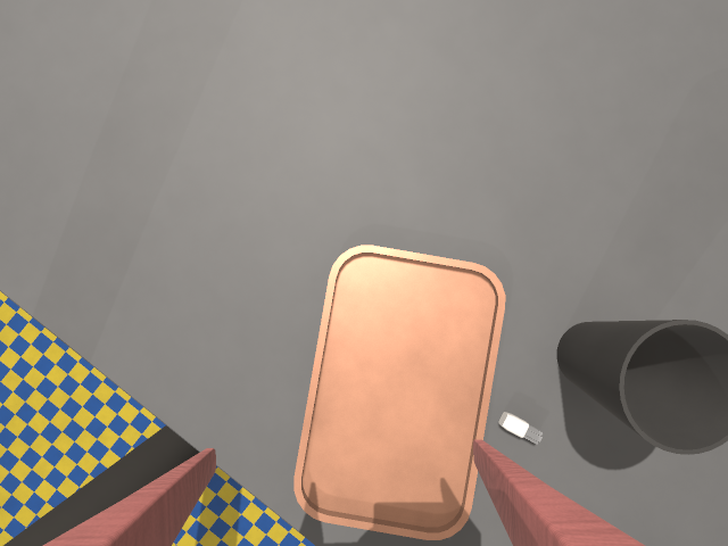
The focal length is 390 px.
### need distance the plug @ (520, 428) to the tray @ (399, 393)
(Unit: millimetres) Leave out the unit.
110

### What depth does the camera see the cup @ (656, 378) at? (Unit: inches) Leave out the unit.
12.6

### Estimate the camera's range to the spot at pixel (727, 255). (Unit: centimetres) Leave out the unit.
36.3

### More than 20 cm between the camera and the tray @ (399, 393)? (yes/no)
yes

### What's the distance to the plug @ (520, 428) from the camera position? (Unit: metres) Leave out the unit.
0.349

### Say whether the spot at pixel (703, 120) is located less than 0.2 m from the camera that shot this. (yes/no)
no

